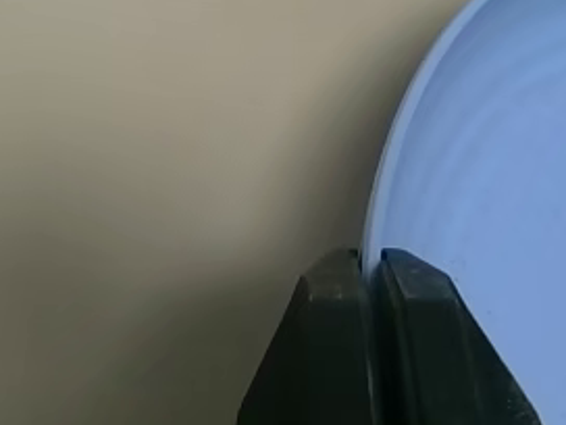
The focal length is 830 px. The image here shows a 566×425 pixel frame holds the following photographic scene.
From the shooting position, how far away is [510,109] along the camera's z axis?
0.161m

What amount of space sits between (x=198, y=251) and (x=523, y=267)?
6.4cm

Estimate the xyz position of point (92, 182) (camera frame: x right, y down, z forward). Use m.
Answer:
(-0.038, -0.006, 0.167)

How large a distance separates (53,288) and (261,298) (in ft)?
0.133

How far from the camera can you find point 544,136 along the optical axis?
0.164 m

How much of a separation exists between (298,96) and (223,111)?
1.8cm

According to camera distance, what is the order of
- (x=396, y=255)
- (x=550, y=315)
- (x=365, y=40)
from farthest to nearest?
(x=365, y=40) → (x=550, y=315) → (x=396, y=255)

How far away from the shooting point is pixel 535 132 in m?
0.163

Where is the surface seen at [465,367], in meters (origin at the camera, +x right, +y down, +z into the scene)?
(0.021, 0.017, 0.092)

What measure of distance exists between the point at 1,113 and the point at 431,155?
0.087 m

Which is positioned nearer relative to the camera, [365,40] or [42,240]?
[42,240]

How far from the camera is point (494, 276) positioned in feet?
0.502

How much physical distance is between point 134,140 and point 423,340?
0.313 feet

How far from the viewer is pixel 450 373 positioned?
3.55 inches

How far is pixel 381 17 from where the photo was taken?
196 mm

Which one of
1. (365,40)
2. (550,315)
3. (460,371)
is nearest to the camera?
(460,371)

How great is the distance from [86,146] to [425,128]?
2.73 inches

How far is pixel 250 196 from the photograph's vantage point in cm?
17.3

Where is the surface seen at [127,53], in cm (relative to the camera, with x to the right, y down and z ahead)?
(-3.3, -3.4, 17.9)

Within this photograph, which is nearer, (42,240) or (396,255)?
(396,255)

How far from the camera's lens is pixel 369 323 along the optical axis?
9.9 cm

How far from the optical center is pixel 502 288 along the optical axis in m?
0.153
